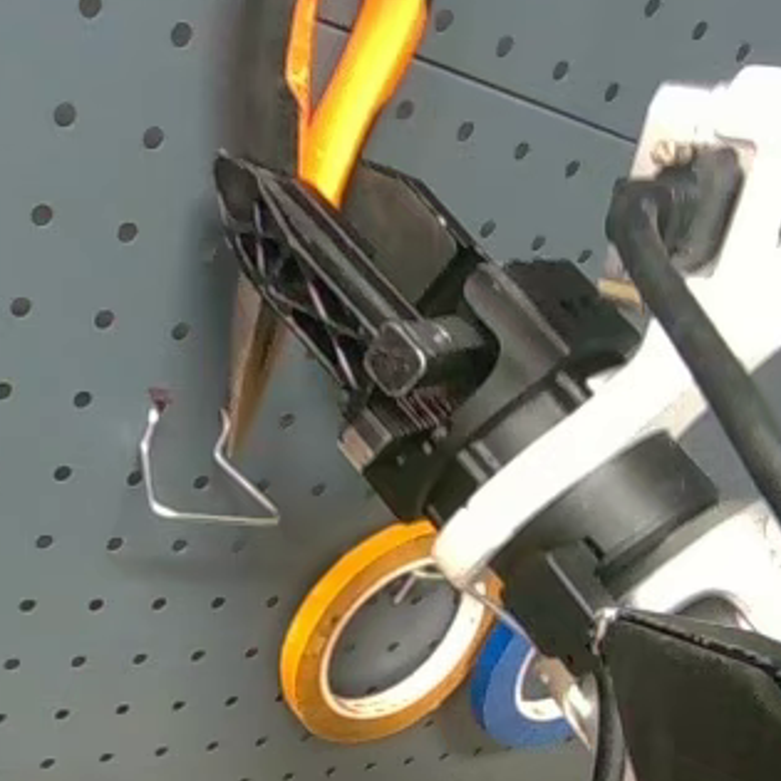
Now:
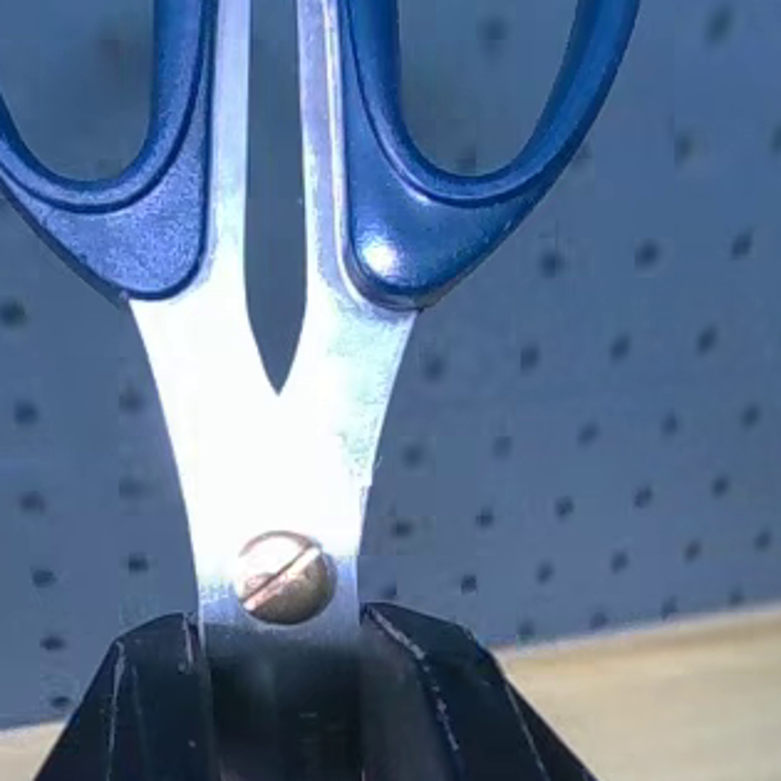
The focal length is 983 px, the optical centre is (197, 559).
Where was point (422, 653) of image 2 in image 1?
on the gripper
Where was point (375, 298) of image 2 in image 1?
moved
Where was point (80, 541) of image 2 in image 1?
out of view
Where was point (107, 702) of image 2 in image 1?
on the gripper
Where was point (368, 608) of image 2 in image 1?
on the gripper
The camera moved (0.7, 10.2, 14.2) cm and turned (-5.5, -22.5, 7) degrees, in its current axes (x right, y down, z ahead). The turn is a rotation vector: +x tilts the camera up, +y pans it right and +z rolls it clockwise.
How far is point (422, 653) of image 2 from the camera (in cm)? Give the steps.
Same point in image 1: it moves with the camera, so can't triangulate
Estimated depth ≈ 8.8 cm
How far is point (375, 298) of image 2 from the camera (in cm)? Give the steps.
Same point in image 1: it moved, so can't triangulate
Estimated depth ≈ 9.6 cm
